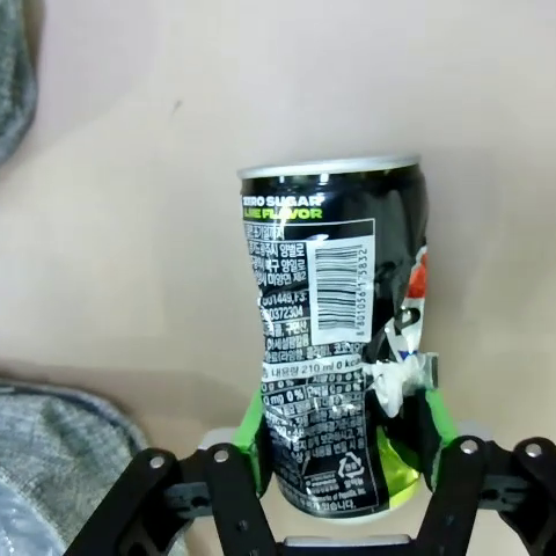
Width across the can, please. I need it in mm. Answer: 45 mm.
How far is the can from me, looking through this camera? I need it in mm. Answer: 97 mm.
